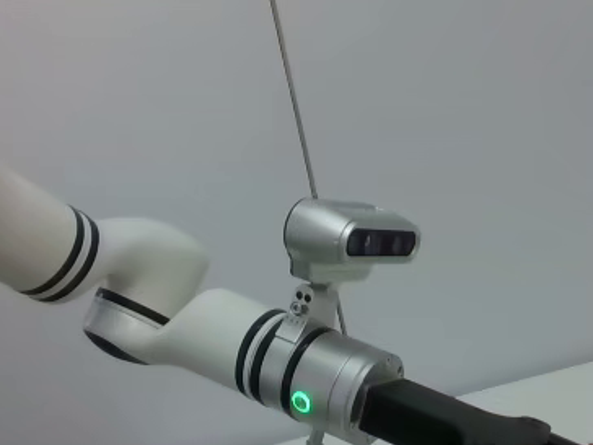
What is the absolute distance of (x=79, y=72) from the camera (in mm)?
845

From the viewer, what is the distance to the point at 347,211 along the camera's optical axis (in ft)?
1.965

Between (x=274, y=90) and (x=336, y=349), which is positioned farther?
(x=274, y=90)

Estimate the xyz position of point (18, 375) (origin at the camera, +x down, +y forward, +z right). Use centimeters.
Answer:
(13.1, 86.5, -23.4)

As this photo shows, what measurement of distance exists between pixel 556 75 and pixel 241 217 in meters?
0.318

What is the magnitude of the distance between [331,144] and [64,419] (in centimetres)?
33.3

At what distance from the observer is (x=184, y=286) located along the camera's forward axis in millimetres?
666

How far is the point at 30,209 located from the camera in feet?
1.922

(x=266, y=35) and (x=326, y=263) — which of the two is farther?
(x=266, y=35)

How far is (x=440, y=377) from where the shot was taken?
0.914m

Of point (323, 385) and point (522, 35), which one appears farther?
point (522, 35)

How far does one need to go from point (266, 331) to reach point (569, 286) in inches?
16.62

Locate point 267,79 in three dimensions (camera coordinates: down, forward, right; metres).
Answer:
(-0.124, 0.867, -0.024)

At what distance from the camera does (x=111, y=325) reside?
651 millimetres

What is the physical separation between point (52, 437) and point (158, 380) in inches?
3.93

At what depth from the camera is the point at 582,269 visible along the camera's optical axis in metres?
0.926

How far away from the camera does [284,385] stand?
59.2 cm

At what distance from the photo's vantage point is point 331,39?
0.871 metres

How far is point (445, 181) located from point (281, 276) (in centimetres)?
17.4

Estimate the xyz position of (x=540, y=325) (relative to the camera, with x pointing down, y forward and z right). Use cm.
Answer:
(9.8, 92.3, 23.2)

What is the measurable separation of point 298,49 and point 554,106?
0.801 feet
